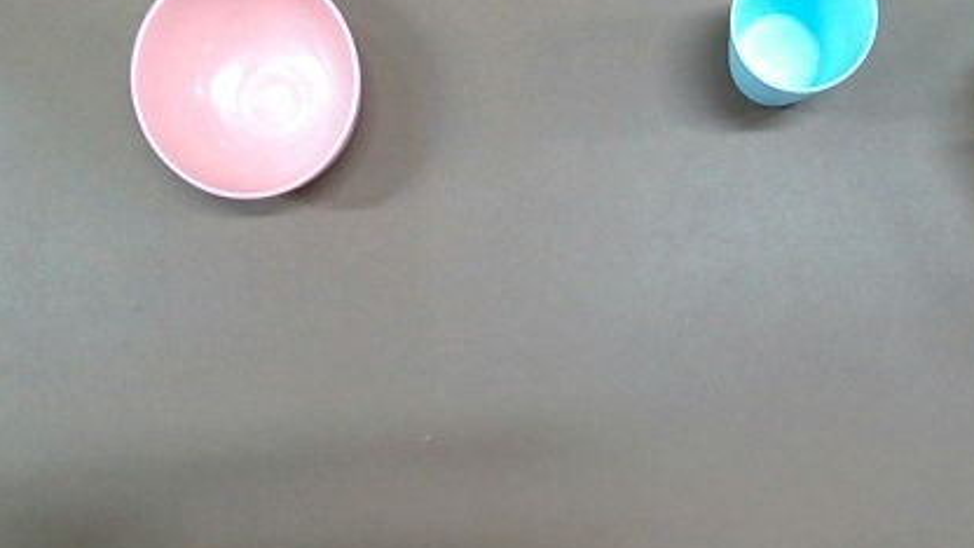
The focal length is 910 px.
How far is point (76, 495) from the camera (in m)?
0.610
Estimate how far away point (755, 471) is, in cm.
58.2
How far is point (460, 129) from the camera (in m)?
0.571
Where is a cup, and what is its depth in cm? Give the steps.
Pixel: (804, 12)
Edges: (731, 25), (876, 25)
Span in the image = 876 − 731 = 145 px
True span ≈ 8.2 cm
Depth = focal length × true span / span in the image = 910 × 8.2 / 145 = 51.5 cm
